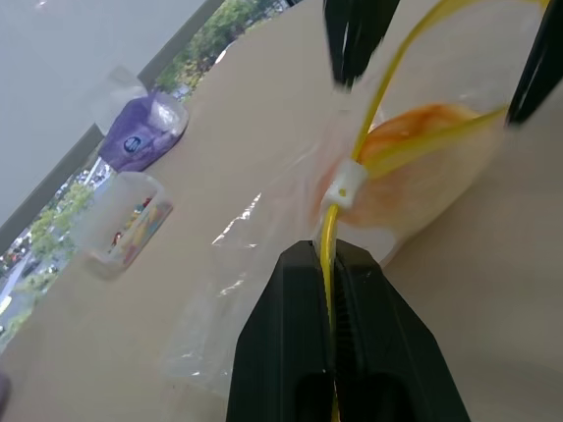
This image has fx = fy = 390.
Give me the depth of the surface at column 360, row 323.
6.4 centimetres.
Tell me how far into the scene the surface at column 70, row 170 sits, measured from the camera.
71.0 centimetres.
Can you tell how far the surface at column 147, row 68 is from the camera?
79.6 centimetres.
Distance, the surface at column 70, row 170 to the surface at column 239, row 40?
39.0 centimetres.
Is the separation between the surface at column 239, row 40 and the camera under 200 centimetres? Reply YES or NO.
YES.
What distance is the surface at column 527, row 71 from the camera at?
8.7 centimetres.
